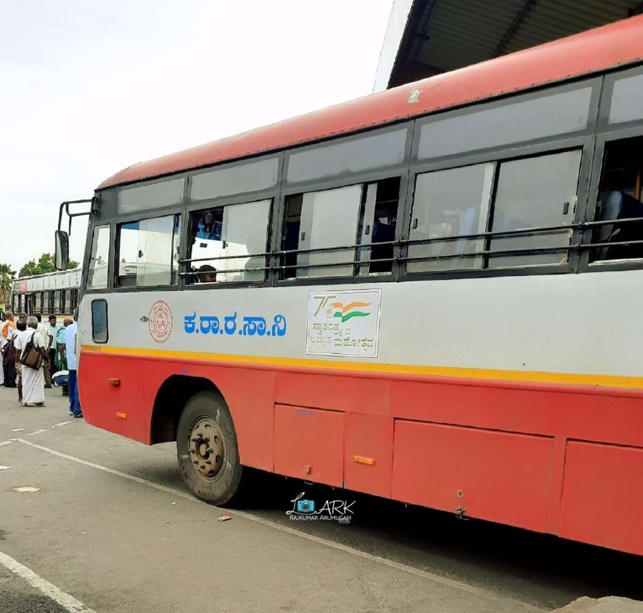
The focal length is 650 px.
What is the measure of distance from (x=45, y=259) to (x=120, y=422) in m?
74.7

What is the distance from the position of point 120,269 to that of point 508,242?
459cm

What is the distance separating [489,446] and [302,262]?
7.06 ft

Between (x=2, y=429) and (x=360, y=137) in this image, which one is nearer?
(x=360, y=137)

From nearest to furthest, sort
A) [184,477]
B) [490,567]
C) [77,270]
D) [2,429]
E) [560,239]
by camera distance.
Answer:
1. [560,239]
2. [490,567]
3. [184,477]
4. [2,429]
5. [77,270]

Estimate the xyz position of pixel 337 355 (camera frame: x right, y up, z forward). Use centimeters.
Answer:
(12, -37, 497)

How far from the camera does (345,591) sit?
416 cm

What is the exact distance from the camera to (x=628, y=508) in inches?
138

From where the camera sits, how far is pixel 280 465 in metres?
5.41

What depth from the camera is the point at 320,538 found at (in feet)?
17.4

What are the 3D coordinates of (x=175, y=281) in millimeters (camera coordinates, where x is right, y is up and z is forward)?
(-1454, 244, 6484)

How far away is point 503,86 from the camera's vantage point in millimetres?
4279

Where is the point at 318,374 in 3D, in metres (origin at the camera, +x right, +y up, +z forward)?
(-0.02, -0.52, 5.07)

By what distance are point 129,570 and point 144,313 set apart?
294 centimetres

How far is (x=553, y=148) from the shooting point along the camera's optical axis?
13.1ft

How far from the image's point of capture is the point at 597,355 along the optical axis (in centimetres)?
366

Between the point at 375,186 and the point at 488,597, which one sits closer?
the point at 488,597

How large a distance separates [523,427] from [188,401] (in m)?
3.59

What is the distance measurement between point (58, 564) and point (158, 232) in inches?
134

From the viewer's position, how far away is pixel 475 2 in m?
9.68

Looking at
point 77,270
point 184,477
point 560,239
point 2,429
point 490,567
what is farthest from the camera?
point 77,270

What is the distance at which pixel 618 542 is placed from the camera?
353 centimetres
